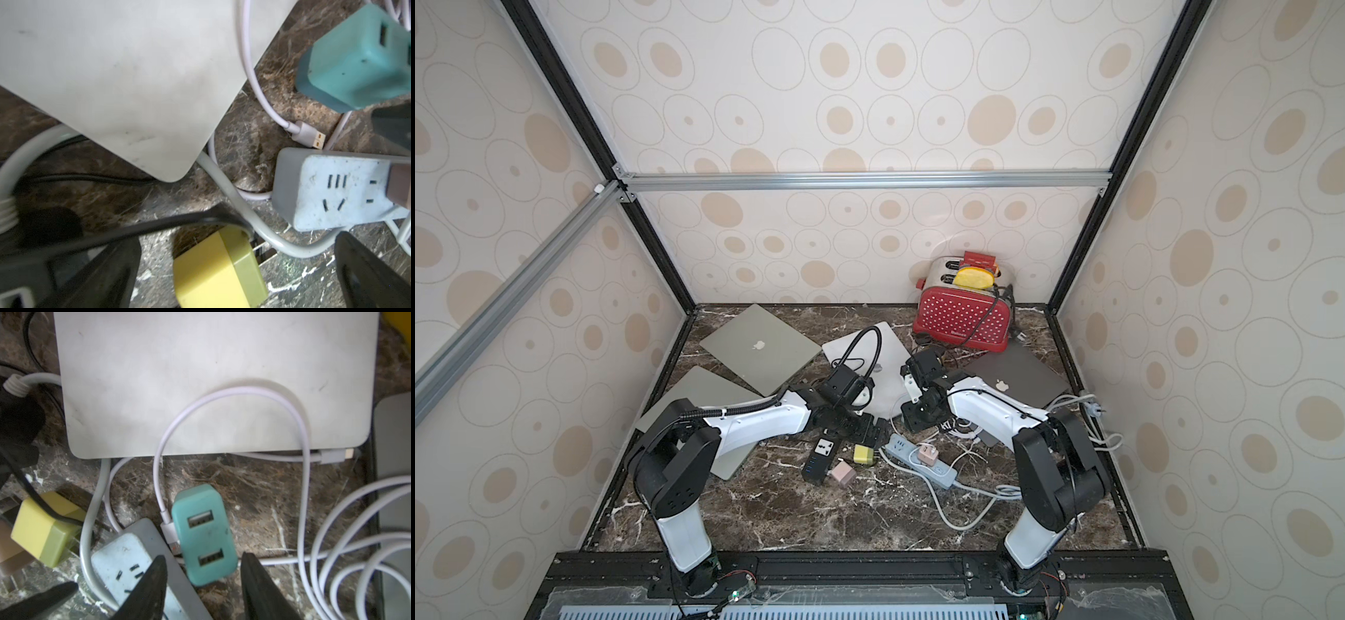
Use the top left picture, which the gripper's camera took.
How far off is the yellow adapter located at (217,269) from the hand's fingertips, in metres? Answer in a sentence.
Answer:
Measured at the fingertips, my distance to the yellow adapter located at (217,269) is 0.02 m.
